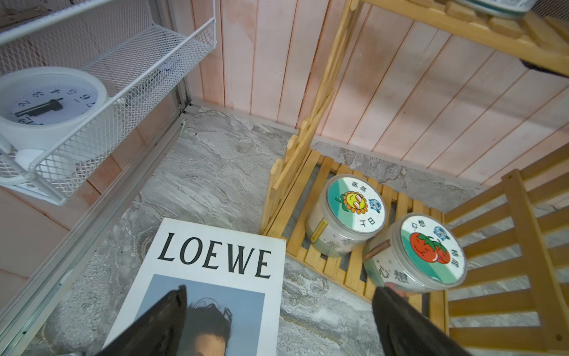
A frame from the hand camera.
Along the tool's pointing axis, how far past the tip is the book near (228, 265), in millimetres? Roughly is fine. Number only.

116

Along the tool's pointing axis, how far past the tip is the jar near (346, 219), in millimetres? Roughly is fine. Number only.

127

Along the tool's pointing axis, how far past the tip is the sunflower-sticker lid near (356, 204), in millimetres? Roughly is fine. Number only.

145

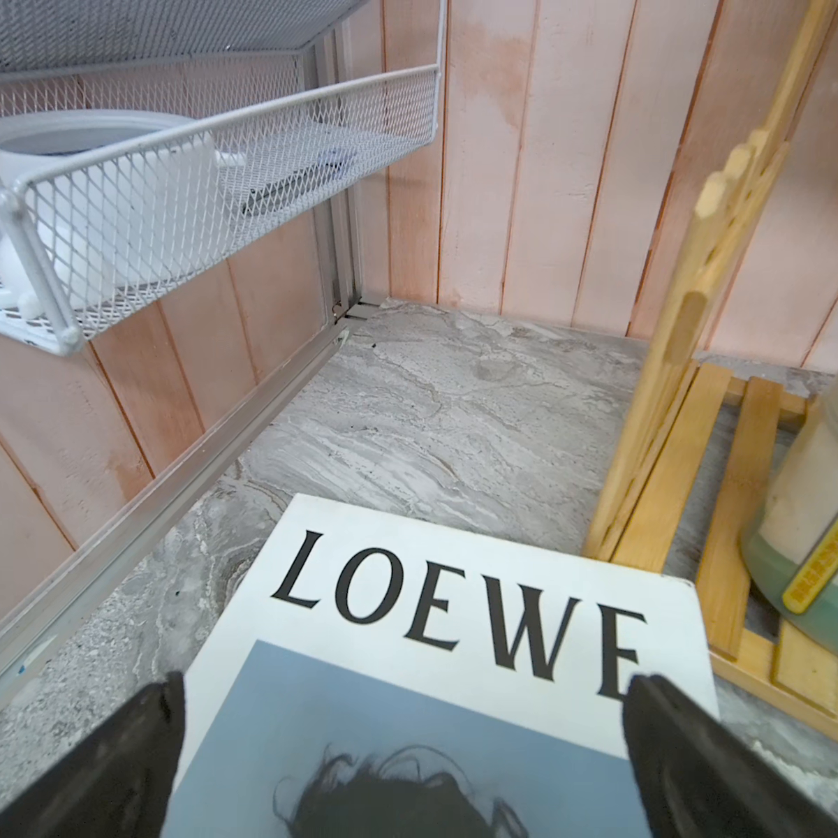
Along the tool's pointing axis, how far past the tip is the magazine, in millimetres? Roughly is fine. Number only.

48

